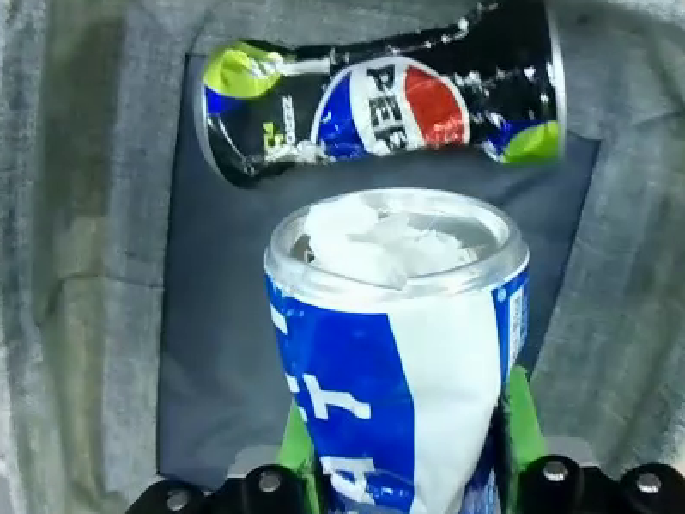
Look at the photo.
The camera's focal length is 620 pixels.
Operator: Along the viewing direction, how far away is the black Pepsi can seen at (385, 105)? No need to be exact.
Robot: That's 18 centimetres.
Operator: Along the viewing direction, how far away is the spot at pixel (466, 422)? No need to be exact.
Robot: That's 11 centimetres.
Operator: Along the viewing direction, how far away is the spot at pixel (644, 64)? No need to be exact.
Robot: That's 18 centimetres.
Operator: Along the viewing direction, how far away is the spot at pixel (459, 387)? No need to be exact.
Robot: That's 11 centimetres.
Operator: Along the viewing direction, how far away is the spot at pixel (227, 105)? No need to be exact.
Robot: That's 19 centimetres.
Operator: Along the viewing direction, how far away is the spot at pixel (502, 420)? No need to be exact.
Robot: That's 12 centimetres.
